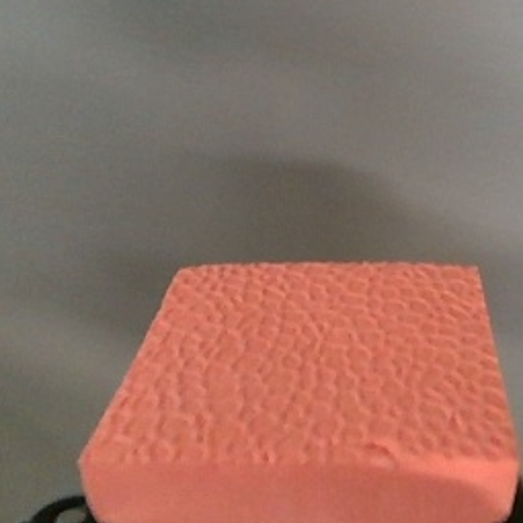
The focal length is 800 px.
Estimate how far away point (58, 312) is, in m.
0.24
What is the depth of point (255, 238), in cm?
23.0
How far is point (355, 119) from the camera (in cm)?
22.0
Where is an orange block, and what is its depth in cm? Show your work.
Pixel: (300, 456)
Edges: (87, 448), (515, 448)
Size in pixels = 515 - 87 = 428 px
Physical size ~ 6.0 cm
Distance from the camera = focal length * physical size / size in pixels = 800 * 6.0 / 428 = 11.2 cm
